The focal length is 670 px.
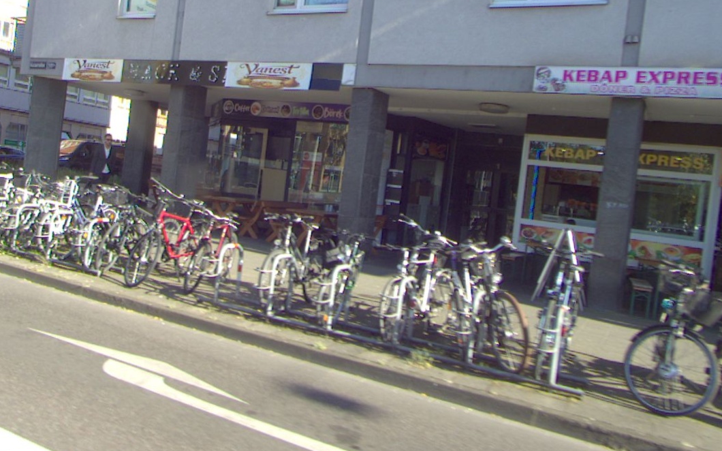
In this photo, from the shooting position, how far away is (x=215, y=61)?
13542mm

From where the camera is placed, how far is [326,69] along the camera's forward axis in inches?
488

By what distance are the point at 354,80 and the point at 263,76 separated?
1984mm

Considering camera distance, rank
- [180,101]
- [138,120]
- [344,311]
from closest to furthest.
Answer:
[344,311]
[180,101]
[138,120]

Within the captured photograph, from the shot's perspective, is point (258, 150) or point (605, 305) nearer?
point (605, 305)

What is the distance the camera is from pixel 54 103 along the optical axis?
53.8ft

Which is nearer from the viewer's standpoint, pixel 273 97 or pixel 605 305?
pixel 605 305

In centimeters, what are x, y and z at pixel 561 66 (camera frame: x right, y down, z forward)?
(303, -236, 1068)

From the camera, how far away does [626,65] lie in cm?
1038

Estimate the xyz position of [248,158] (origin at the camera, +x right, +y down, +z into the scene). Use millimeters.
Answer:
(-2847, -1632, 16720)

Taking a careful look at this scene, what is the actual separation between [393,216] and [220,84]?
4.77m

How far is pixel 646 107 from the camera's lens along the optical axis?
34.8 ft

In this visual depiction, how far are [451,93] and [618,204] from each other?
3.24 metres

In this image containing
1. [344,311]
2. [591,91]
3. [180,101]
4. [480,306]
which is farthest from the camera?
[180,101]

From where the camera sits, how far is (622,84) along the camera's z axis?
10297 millimetres

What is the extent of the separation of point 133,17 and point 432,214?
831cm

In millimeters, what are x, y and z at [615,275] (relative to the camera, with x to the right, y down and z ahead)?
(3717, 695, 10580)

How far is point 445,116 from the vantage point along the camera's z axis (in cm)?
1461

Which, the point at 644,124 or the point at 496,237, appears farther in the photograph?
the point at 496,237

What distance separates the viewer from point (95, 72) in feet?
49.2

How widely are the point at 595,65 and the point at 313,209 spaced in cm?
714

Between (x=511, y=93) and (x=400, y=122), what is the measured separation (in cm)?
453

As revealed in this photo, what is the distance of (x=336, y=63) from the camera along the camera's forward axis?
12.3 m
